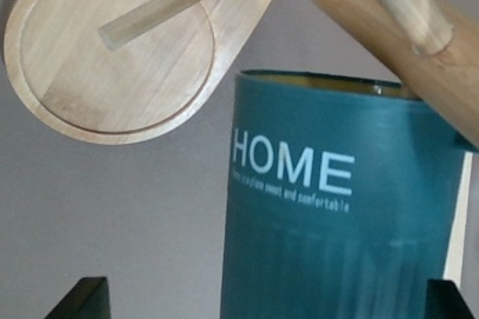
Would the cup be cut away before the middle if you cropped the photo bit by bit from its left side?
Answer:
No.
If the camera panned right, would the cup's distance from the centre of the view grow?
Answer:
No.
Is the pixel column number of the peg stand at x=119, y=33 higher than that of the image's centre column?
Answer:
No.
